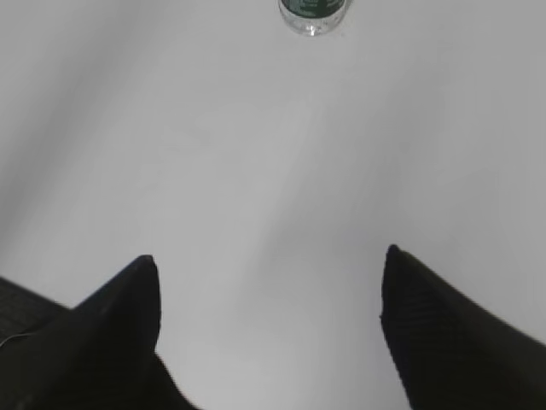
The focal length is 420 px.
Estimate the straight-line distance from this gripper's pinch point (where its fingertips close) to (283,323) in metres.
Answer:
0.209

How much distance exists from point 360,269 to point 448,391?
0.821 feet

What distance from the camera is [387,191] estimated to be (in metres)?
0.349

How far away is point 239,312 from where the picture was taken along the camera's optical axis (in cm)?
31.9

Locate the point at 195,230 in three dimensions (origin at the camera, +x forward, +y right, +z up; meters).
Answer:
(0.338, -0.064, -0.033)

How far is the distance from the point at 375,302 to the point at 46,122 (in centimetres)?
31.4

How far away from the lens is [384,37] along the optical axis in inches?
15.65

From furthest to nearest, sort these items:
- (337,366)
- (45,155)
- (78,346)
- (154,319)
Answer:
1. (45,155)
2. (337,366)
3. (154,319)
4. (78,346)

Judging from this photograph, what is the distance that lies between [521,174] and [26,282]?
1.337 feet

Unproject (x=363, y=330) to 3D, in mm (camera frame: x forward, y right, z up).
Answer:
(315, 66, -106)

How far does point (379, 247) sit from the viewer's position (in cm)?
33.5

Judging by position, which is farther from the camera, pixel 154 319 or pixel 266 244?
pixel 266 244

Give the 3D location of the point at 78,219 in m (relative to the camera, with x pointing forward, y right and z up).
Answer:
(0.339, -0.158, -0.024)

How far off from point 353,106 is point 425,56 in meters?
0.086

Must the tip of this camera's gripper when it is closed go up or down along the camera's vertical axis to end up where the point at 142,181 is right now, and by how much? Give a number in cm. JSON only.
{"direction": "up", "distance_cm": 3.2}

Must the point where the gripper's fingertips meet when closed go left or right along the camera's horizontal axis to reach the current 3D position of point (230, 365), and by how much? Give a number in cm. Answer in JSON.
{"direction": "left", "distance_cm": 3.1}

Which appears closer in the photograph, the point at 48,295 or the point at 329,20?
the point at 48,295

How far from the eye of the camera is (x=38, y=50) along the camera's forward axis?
1.273 feet

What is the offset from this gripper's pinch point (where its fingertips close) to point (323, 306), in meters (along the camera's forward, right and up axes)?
(0.199, 0.038, -0.064)

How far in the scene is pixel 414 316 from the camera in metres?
0.098

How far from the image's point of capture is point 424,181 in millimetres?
352

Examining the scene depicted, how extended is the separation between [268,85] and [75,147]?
0.574ft

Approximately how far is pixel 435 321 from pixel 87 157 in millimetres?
334

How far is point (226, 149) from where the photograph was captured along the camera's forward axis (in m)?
0.360

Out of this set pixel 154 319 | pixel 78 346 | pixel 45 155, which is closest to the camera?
pixel 78 346

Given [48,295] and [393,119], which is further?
[393,119]

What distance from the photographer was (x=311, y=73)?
38.4 cm
